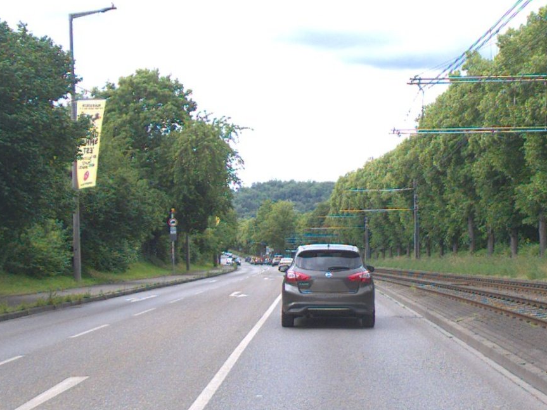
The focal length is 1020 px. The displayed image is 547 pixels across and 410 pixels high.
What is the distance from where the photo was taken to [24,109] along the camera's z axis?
91.9 ft

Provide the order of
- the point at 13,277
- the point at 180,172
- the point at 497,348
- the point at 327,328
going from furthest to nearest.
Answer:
the point at 180,172 > the point at 13,277 > the point at 327,328 > the point at 497,348

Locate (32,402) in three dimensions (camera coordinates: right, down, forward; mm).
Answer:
(-2285, 1794, 9927)

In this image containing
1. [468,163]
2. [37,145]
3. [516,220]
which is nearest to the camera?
[37,145]

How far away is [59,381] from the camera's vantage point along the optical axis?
11.5 m

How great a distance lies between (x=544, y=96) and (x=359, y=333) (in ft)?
116

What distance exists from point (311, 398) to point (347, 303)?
8330mm

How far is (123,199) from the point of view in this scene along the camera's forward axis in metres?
49.3

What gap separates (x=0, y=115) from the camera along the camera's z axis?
26.9 metres

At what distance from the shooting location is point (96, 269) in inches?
2191

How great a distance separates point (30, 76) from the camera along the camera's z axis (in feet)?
90.2

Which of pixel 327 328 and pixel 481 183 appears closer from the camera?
pixel 327 328

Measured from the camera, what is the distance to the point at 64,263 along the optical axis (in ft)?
138

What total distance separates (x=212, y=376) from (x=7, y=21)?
19.8m

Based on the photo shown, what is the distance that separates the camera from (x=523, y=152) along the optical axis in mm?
60531

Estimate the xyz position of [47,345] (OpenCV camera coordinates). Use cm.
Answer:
(-357, 213, 1655)

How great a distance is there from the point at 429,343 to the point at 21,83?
51.1 ft

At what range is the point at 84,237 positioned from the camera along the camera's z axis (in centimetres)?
4787

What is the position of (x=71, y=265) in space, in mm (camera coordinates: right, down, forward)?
(-8096, 2318, 41894)

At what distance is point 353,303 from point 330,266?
797mm

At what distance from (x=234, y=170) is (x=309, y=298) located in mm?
61038

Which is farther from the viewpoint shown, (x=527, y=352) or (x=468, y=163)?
(x=468, y=163)

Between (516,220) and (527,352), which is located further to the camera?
(516,220)
